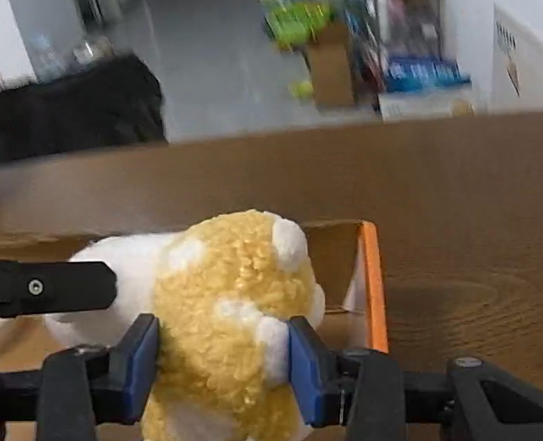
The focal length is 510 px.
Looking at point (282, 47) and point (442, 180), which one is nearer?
point (442, 180)

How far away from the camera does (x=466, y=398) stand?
7.8 centimetres

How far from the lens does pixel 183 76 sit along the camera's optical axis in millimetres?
2582

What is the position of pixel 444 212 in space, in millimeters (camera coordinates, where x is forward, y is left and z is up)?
(351, -123, 5)

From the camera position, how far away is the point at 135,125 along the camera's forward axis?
1.05 metres

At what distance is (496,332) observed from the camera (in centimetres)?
26.7

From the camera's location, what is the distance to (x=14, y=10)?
7.461 ft

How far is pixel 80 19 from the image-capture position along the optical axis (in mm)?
3093

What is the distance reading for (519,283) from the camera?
29.1 cm

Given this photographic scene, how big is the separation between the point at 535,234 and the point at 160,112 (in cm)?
86.6

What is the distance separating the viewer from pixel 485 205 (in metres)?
0.35

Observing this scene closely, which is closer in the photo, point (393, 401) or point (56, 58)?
point (393, 401)

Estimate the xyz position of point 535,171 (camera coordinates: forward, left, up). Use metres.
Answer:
(0.371, -0.211, 0.038)

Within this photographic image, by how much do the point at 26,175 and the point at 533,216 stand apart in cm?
45.7

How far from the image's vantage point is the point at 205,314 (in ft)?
0.43

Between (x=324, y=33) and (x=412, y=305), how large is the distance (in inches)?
76.28

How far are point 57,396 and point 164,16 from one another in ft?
12.70

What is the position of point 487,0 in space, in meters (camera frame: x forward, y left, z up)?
(1.221, -0.598, 0.588)

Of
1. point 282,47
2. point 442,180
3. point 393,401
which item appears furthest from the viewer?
point 282,47

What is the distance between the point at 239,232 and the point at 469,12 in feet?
5.02

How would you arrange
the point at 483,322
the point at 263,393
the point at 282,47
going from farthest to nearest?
the point at 282,47 > the point at 483,322 > the point at 263,393

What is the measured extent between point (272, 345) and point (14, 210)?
1.276ft

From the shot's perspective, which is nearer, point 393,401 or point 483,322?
point 393,401
